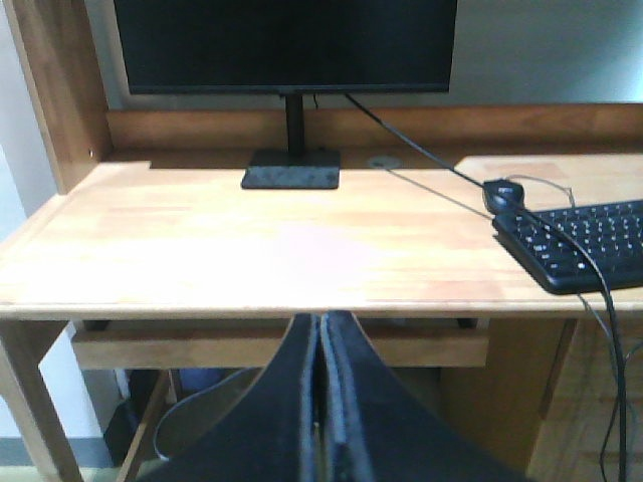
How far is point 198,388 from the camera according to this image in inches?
57.26

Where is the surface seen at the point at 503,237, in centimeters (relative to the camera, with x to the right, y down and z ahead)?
(24.3, 1.6, 67.8)

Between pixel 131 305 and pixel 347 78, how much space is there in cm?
49.2

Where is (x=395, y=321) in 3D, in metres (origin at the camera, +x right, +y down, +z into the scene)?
(0.091, 0.123, 0.635)

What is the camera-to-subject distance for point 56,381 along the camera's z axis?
1.078 m

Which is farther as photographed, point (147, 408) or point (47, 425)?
point (147, 408)

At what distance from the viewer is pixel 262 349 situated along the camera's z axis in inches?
24.96

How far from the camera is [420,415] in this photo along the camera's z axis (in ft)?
0.251

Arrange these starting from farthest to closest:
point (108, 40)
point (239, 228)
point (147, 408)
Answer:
point (147, 408) → point (108, 40) → point (239, 228)

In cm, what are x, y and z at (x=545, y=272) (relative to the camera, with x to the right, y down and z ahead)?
(26.2, 5.6, 59.7)

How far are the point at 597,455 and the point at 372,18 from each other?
74.1 cm

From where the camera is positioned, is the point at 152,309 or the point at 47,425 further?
the point at 47,425

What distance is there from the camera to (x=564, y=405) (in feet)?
2.252

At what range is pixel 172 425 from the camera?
1.342 meters

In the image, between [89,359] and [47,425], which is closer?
[89,359]

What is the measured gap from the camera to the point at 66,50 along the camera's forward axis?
859 millimetres

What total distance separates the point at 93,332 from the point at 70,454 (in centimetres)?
33.1

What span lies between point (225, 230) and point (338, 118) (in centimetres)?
39.1

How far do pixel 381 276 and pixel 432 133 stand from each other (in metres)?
0.482

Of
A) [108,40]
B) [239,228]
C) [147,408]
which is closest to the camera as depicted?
[239,228]

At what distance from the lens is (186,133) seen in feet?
3.387

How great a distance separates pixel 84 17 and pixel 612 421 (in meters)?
1.088

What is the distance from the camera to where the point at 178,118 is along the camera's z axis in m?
1.019
